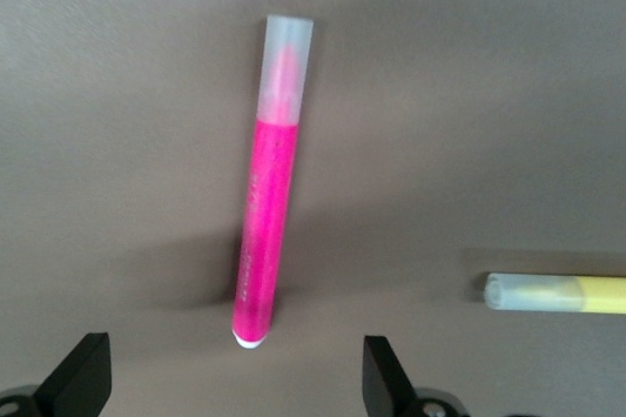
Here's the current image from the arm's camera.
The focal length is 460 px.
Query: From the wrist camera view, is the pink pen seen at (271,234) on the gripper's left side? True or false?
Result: False
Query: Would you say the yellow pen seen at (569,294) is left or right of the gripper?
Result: right
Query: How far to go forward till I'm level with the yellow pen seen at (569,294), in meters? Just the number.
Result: 0.025
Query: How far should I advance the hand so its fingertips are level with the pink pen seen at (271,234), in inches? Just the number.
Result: 0.5
